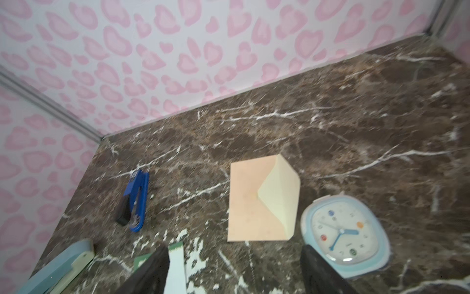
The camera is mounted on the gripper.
### To push the envelope away from the round white-and-blue clock, which side of the envelope does my hand go on, left or right, from the camera's view?
[A] right [B] left
A

### Does moving the blue stapler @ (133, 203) rightward, as the camera sees it, eat into the gap between it and the envelope?
[A] yes [B] no
A

### If this photo is mirrored horizontally, which side of the blue stapler will the round white-and-blue clock be on, right or left?
[A] right [B] left
B

### Would the blue stapler take up more of the picture if it were relocated to the round white-and-blue clock's position?
[A] yes [B] no
A

### Does reaching the blue stapler with the camera take a longer move than reaching the round white-and-blue clock?
[A] no [B] yes
B

